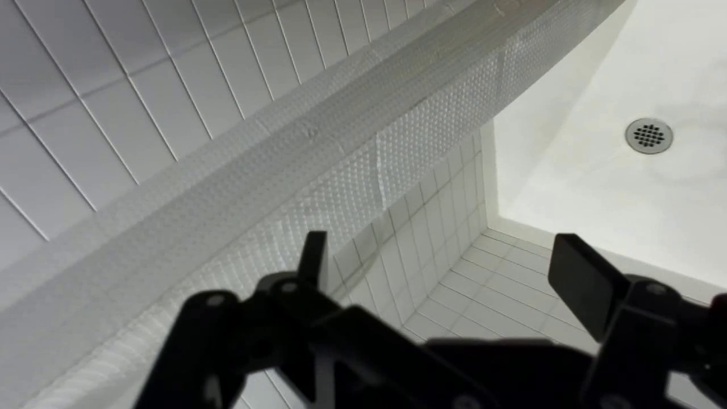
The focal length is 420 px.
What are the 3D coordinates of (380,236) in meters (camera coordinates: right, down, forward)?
(0.048, 0.094, 1.216)

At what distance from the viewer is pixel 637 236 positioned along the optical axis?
1380 mm

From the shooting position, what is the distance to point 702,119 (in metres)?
1.062

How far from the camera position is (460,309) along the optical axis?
4.839ft

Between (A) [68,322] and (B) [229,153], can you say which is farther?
(B) [229,153]

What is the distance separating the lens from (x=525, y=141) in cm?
146.2

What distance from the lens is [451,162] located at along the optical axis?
141.4 centimetres

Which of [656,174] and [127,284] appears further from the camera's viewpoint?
[656,174]

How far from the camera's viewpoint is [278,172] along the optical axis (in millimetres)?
445

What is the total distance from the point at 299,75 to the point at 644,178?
107.0 centimetres

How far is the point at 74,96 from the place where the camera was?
589 millimetres

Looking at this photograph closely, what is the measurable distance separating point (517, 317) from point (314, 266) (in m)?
1.412

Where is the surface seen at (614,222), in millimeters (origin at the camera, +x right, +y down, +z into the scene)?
(847, 61, 1408)

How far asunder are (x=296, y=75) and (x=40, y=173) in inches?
18.70

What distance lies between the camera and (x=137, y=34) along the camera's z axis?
0.626 meters

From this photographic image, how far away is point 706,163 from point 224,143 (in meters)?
1.240

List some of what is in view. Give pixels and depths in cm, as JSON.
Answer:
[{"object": "white shower floor", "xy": [602, 80], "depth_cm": 116.8}, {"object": "drain", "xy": [650, 135], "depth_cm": 117.0}]

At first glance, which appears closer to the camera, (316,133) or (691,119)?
(316,133)
